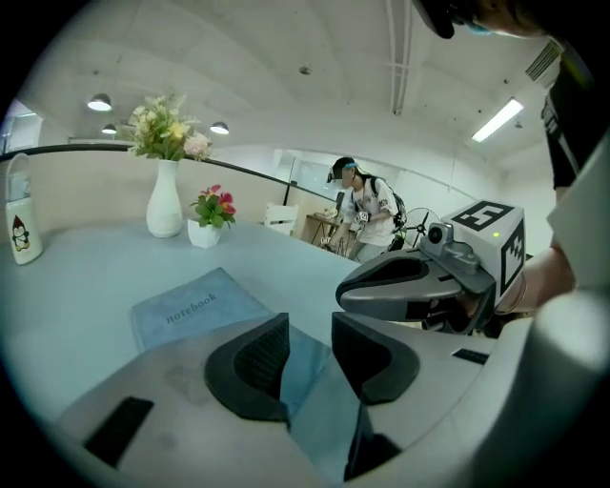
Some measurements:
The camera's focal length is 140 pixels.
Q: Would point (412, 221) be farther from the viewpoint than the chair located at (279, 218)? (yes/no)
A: yes
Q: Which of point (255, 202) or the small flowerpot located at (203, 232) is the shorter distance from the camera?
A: the small flowerpot located at (203, 232)
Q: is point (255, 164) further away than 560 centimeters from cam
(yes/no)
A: no
